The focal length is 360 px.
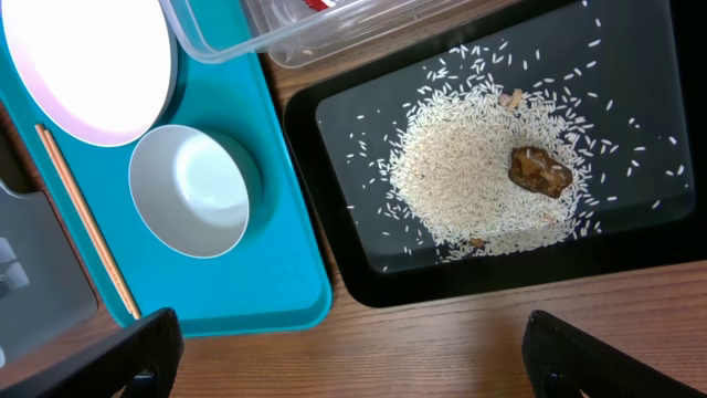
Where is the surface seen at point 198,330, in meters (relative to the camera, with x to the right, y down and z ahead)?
(-0.176, 0.153, 0.412)

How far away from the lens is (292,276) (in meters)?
0.365

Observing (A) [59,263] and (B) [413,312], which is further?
(A) [59,263]

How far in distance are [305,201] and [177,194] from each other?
0.447 ft

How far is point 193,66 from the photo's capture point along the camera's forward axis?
32.0 centimetres

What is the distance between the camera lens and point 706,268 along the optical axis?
0.262 m

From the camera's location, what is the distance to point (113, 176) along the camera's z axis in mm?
388

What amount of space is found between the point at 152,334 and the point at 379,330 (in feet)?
0.998

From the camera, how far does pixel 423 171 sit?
11.56 inches

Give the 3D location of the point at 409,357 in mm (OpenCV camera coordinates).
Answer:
(59, 161, 360)

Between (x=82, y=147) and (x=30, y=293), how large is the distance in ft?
0.584

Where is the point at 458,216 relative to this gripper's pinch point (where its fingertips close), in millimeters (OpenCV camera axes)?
(89, -20, 200)

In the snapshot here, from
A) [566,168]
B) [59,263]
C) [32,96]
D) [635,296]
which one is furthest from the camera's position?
[59,263]

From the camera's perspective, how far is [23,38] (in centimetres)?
34.4

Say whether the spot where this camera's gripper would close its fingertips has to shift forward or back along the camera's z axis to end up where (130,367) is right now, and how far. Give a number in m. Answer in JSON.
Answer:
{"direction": "back", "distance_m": 0.020}

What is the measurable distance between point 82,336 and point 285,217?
1.296ft

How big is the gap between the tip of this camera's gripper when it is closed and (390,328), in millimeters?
280

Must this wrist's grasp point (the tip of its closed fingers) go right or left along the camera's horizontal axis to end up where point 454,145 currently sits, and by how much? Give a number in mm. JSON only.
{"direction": "right", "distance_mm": 81}

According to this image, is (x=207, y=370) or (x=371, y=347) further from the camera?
(x=207, y=370)

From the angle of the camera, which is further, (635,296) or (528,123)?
(635,296)

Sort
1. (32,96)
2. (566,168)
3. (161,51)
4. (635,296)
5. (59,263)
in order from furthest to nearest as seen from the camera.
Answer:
(59,263), (32,96), (161,51), (635,296), (566,168)

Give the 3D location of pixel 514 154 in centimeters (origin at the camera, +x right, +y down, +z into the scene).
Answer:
(11.7, -3.1, 25.5)

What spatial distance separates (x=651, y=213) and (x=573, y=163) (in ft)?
0.219

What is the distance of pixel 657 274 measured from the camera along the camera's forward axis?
272mm

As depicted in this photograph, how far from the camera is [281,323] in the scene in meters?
0.375

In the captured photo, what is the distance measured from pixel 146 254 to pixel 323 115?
0.275 meters

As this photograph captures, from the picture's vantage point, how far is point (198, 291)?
40.8 cm
